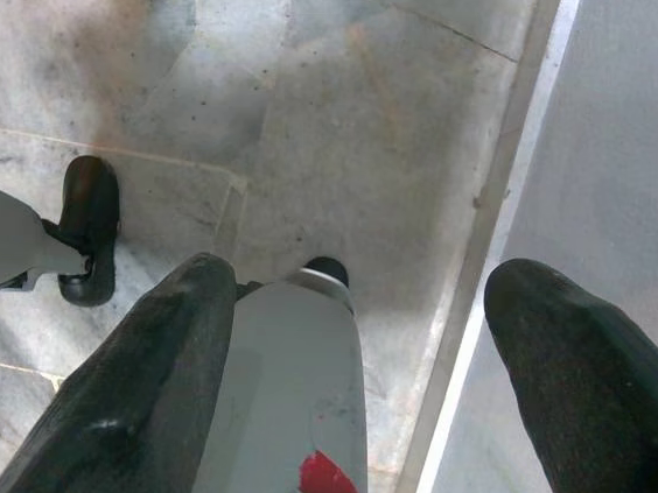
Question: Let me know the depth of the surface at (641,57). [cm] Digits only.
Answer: 33.2

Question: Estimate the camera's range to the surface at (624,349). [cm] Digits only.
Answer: 6.5

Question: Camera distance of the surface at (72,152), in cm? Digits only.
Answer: 62.3

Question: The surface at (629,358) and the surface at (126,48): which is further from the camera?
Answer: surface at (126,48)

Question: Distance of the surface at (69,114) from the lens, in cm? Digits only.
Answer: 61.8

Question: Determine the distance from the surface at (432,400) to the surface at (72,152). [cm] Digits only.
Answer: 57.6

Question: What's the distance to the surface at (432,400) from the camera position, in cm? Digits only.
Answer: 60.1

